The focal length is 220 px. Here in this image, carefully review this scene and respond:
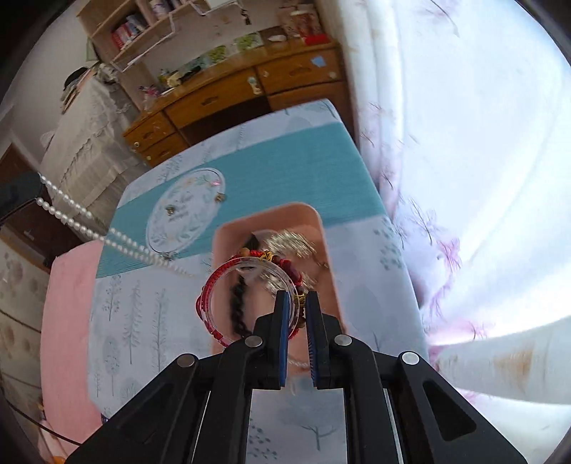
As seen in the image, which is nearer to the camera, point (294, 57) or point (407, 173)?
point (407, 173)

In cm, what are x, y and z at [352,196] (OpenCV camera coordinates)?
(7.6, -6.6, 28.0)

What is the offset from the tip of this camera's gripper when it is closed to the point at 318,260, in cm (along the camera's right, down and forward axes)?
(2.5, -2.0, 11.3)

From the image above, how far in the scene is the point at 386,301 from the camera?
208 mm

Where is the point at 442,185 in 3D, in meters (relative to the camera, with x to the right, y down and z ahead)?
(0.215, -0.089, 0.257)

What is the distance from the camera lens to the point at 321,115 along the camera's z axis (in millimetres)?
394

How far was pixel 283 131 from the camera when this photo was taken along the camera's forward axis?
0.397 m

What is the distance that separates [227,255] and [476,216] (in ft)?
1.121

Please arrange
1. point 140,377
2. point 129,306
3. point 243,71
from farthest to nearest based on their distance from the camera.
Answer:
point 243,71 → point 129,306 → point 140,377

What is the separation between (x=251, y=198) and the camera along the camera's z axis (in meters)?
0.330

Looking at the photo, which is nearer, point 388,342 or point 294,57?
point 388,342

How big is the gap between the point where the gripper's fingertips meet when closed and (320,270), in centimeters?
11.5

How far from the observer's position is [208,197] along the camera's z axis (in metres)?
0.364

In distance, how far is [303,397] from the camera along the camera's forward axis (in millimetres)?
184

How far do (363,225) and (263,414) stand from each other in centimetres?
24.8

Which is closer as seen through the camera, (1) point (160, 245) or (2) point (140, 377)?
(2) point (140, 377)

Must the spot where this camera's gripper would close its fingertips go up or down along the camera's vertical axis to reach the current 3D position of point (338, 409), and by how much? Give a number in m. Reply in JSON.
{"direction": "down", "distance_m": 0.125}

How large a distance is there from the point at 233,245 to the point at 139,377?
0.907ft

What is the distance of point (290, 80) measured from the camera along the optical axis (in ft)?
2.330

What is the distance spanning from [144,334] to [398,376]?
1.191 feet

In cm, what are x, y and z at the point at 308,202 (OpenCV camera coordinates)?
(1.9, -5.8, 29.3)

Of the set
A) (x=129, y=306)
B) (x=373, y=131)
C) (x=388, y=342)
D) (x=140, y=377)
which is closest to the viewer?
(x=388, y=342)

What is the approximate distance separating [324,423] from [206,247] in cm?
28.1

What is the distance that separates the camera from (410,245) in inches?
17.16

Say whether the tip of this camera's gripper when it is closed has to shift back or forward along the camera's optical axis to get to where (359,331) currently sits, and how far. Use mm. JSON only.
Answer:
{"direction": "forward", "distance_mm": 72}

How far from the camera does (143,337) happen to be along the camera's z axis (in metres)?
0.269

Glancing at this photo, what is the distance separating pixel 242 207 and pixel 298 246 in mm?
136
